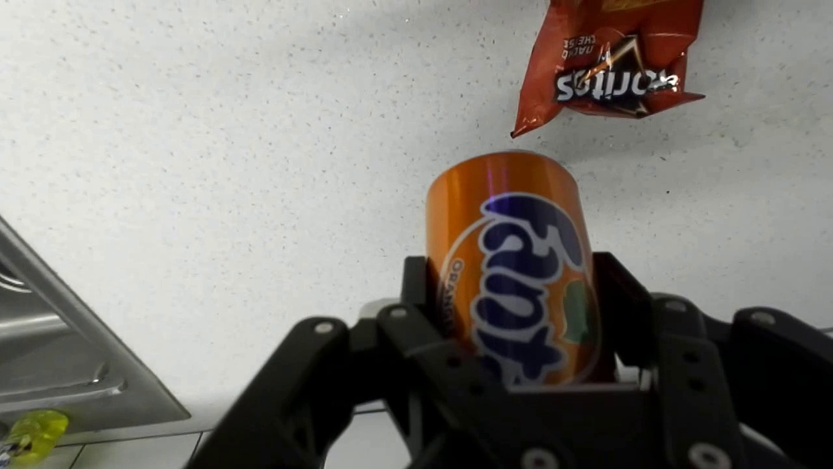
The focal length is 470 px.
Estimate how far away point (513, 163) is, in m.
0.154
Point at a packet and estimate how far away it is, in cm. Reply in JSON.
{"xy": [611, 61], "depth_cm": 29.5}
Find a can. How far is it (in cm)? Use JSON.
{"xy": [511, 260], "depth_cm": 13.5}
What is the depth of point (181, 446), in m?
0.677
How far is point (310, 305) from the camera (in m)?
0.520
